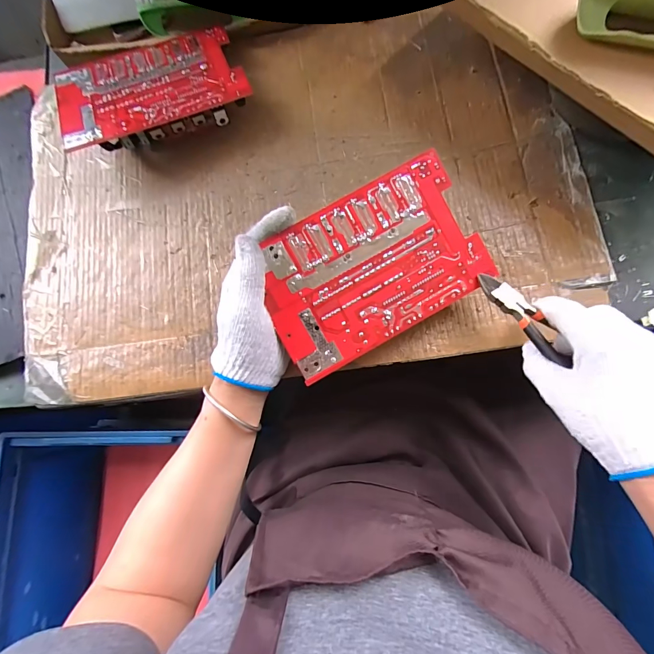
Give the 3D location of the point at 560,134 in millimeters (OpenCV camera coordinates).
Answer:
(241, -199, 364)

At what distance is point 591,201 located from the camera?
35.1 cm

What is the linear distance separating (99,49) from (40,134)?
0.119 m

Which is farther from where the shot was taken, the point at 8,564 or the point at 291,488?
the point at 8,564

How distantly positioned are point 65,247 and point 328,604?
43.1 centimetres

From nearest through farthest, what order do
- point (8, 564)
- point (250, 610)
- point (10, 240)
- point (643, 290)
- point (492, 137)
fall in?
point (250, 610) < point (643, 290) < point (492, 137) < point (10, 240) < point (8, 564)

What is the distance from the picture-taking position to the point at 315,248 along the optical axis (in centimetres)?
30.6

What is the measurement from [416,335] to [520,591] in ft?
0.681

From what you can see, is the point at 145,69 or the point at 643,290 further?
the point at 145,69

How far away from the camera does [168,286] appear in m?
0.377

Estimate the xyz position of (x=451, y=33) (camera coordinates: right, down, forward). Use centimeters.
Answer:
(14.0, -33.1, 39.7)

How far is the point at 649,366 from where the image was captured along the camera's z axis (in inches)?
9.50

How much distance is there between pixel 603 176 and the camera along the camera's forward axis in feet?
1.166

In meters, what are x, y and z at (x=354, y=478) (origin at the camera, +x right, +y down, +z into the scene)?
(0.030, 0.168, 0.391)

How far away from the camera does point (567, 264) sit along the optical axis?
1.128ft

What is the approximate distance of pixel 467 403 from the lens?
45.4cm

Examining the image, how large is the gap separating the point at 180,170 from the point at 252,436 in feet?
0.995

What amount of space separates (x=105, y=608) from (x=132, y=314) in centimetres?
25.3

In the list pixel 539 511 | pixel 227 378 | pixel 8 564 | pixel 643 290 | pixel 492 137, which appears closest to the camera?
pixel 227 378

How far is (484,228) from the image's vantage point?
1.175ft

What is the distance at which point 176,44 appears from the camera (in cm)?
39.3

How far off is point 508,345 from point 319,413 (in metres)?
0.243

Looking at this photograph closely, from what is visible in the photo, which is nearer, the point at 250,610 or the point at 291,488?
the point at 250,610
